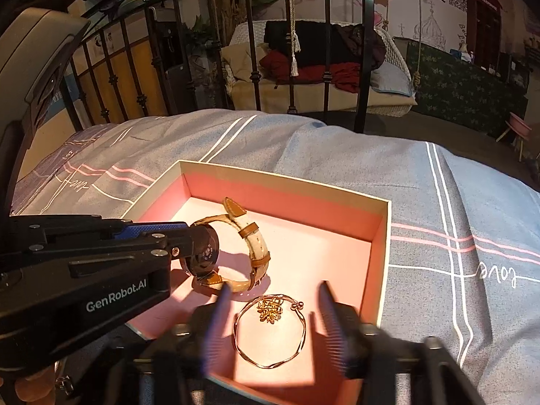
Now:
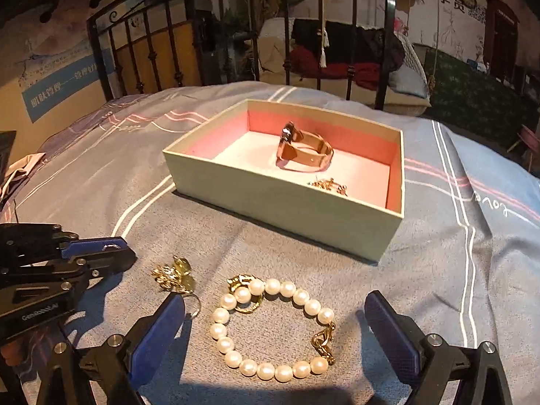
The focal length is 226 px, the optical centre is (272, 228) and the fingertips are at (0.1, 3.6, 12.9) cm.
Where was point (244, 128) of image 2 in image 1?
[184, 195]
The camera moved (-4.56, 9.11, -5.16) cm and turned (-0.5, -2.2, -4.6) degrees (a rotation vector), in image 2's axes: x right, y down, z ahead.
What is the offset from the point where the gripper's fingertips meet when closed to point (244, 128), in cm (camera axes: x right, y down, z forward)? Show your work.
Same point in image 1: (184, 195)
Lens distortion: too large to triangulate
Depth ~ 28.0 cm
Right of the camera ~ -3.8 cm
Down from the camera ~ -13.4 cm
Offset = (right, down, depth) - fingertips = (-3.8, -13.4, 28.0) - (0.1, 3.6, 12.9) = (-3.9, -17.0, 15.1) cm
Between the fingers? no
